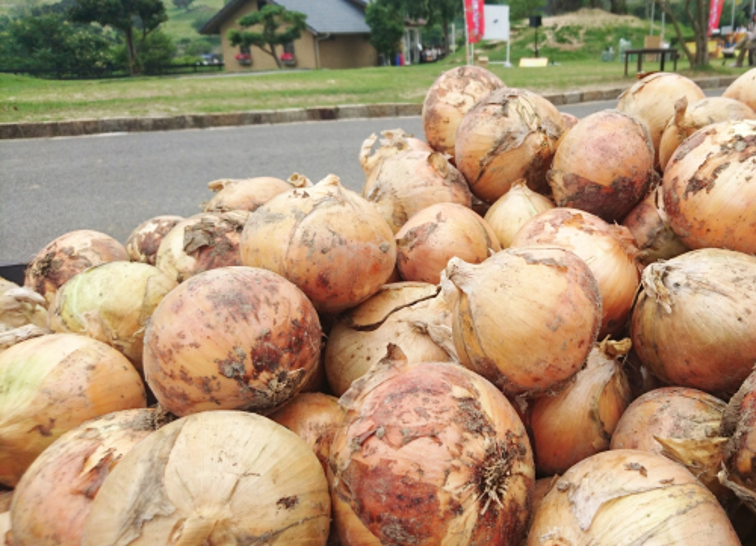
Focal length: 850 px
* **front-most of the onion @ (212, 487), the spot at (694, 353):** the onion @ (212, 487)
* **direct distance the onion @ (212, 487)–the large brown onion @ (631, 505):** 179 millimeters
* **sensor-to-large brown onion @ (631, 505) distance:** 361 millimeters
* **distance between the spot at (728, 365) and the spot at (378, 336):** 193 millimeters
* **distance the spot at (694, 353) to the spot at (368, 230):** 189 millimeters
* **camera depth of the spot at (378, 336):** 505 millimeters
